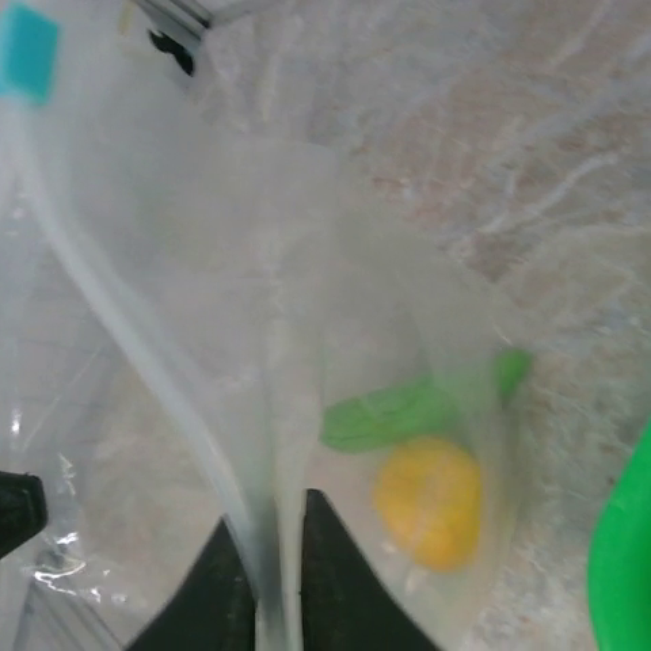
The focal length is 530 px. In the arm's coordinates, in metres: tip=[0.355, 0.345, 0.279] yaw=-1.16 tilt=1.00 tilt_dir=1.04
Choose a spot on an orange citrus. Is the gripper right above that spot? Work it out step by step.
Orange citrus: pixel (429, 501)
Spot straight below the gripper: (622, 494)
Gap right in the image ≈ -0.097 m
Gap up in the image ≈ -0.003 m
Image right, in the arm's axes = (cos(yaw), sin(yaw)) = (cos(-1.16), sin(-1.16)) = (0.399, -0.917)
Image up, in the arm's axes = (-sin(yaw), cos(yaw)) = (0.917, 0.399)
Move = gap right × image right + gap up × image up = -0.097 × (0.399, -0.917) + (-0.003) × (0.917, 0.399) = (-0.041, 0.088) m
New position = tip + move = (0.355, 0.345) + (-0.041, 0.088) = (0.314, 0.433) m
Length of the move = √((-0.041)² + 0.088²) = 0.097 m
Lined up (within 0.02 m)? 0.097 ≥ 0.02, so no
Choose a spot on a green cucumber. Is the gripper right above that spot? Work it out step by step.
Green cucumber: pixel (412, 408)
Spot straight below the gripper: (622, 494)
Gap right in the image ≈ -0.109 m
Gap up in the image ≈ 0.055 m
Image right, in the arm's axes = (cos(yaw), sin(yaw)) = (cos(-1.16), sin(-1.16)) = (0.399, -0.917)
Image up, in the arm's axes = (-sin(yaw), cos(yaw)) = (0.917, 0.399)
Move = gap right × image right + gap up × image up = -0.109 × (0.399, -0.917) + 0.055 × (0.917, 0.399) = (0.007, 0.122) m
New position = tip + move = (0.355, 0.345) + (0.007, 0.122) = (0.362, 0.467) m
Length of the move = √(0.007² + 0.122²) = 0.122 m
Lined up (within 0.02 m)? 0.122 ≥ 0.02, so no
